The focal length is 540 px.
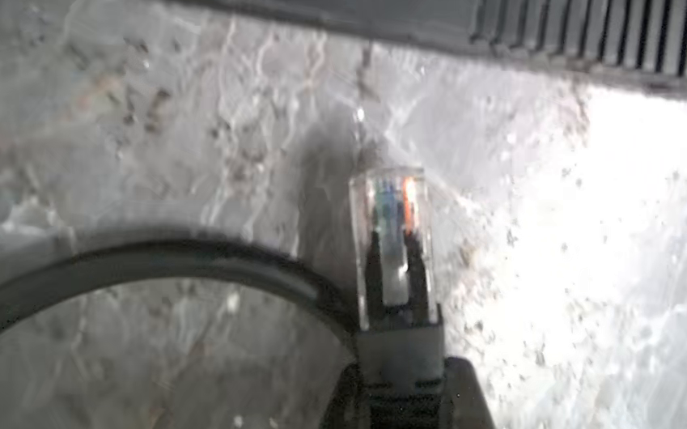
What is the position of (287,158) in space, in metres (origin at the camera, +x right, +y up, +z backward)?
(-0.009, 0.010, -0.097)

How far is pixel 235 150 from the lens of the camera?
96mm

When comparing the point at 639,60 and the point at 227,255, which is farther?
the point at 227,255

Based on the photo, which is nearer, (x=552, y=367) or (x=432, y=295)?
(x=432, y=295)

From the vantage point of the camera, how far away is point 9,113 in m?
0.093

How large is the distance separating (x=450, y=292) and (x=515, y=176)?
0.076 feet

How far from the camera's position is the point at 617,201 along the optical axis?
10.3 cm

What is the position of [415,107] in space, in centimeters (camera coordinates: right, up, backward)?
(1.3, 1.8, -9.7)

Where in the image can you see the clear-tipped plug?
(392, 244)

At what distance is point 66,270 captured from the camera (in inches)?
3.81

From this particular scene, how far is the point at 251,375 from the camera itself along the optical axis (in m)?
0.104

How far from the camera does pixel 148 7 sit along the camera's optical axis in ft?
0.298

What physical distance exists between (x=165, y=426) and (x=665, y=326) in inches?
3.71

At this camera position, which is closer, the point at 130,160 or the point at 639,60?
the point at 639,60

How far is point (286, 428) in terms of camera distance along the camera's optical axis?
0.350 ft

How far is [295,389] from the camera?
10.5 centimetres

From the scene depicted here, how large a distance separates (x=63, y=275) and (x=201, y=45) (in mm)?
41

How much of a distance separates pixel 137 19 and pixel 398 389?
0.229 feet
